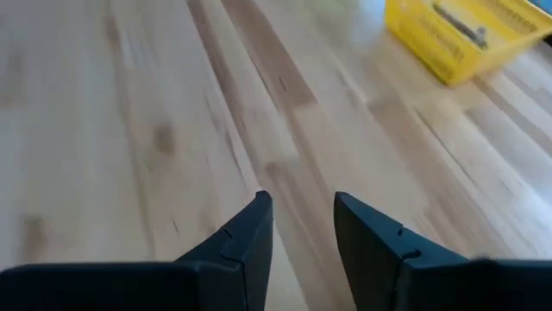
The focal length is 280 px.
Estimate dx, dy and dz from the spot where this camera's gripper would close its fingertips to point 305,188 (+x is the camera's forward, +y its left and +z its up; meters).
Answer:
(0.125, -0.010, -0.009)

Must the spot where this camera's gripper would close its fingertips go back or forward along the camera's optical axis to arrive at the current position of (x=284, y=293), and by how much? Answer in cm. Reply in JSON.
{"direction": "forward", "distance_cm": 8.4}

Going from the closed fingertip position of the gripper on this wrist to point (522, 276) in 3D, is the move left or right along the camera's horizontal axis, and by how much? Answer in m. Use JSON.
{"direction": "right", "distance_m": 0.019}

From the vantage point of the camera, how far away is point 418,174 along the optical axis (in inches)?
9.75

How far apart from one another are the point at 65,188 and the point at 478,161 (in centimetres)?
35.9

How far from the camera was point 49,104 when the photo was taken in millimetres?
264

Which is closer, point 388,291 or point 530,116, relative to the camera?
point 388,291

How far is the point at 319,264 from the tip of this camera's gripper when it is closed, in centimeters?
11.4

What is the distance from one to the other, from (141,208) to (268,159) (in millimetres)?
110

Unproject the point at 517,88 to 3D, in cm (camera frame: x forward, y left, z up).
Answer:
(31.1, -26.6, 7.6)

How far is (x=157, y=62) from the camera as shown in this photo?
0.301 m

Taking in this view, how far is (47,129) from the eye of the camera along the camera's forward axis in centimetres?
25.0

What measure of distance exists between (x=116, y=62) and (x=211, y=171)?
0.571 ft

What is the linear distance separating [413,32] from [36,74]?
0.408 m

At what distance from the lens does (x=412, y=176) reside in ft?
0.808

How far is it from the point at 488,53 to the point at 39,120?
0.415 metres

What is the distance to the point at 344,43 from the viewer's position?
1.098ft

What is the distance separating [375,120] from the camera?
0.906ft

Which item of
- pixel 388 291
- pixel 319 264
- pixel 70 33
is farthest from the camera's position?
pixel 70 33

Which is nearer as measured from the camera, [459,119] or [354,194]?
[354,194]

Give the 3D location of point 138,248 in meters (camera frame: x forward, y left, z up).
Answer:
(0.202, 0.104, -0.067)

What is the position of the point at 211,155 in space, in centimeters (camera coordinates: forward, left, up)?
(24.6, 6.1, 0.1)

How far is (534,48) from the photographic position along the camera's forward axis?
1.145ft

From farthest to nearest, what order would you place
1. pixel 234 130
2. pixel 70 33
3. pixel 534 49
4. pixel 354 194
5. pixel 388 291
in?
pixel 534 49 → pixel 70 33 → pixel 234 130 → pixel 354 194 → pixel 388 291

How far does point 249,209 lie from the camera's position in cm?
8.7

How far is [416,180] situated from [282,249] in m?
0.131

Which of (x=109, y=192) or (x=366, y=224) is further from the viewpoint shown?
(x=109, y=192)
